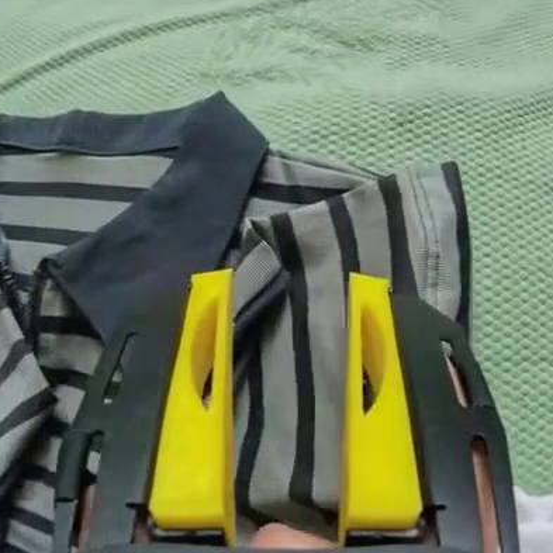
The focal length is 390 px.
What's the distance from my viewpoint to the point at column 79, row 124 in mm?
=> 255
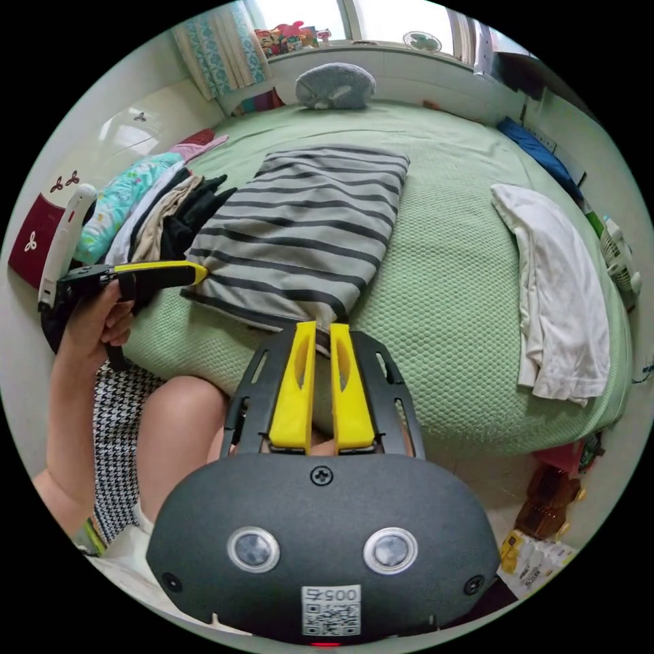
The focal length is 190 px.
What's the distance from my viewpoint to the point at column 308, row 175 in mm?
=> 237
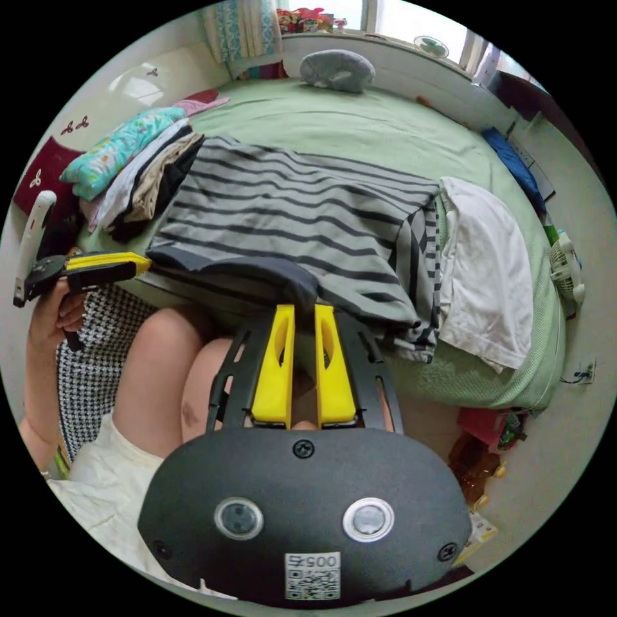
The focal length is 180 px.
What's the distance from my viewpoint to the point at column 241, row 211 in mm?
=> 255
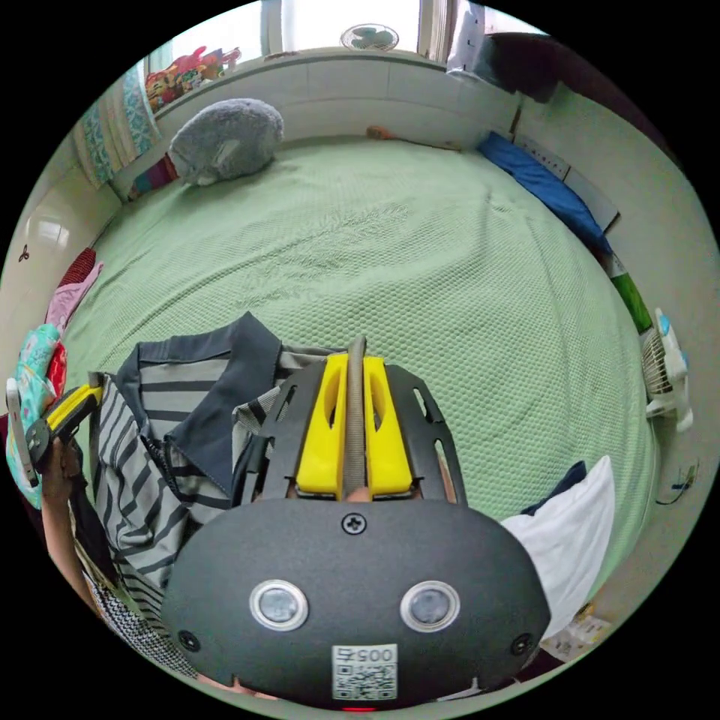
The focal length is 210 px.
What's the distance from my viewpoint to the point at column 195, row 226 in mm?
=> 320
